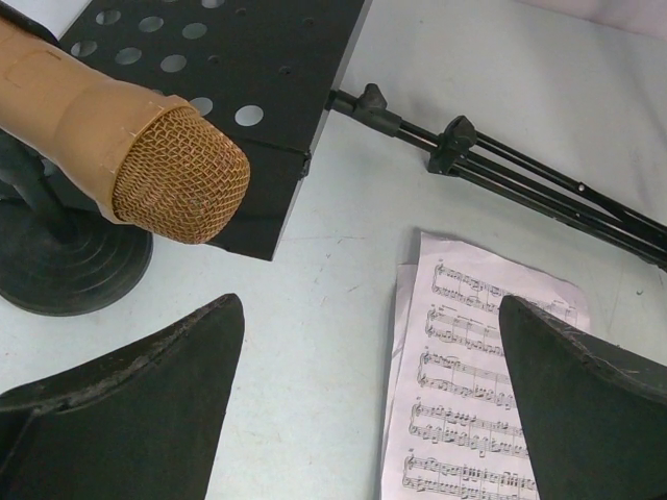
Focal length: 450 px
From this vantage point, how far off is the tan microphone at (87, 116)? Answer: 14.8 cm
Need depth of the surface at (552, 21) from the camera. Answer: 64.5 cm
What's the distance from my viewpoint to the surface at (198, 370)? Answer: 11.6 cm
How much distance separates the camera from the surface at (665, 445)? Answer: 6.0 cm
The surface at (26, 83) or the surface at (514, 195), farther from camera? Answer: the surface at (514, 195)
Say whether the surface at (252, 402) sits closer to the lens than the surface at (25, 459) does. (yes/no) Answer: no
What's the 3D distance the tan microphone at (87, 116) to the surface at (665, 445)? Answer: 16.9 cm
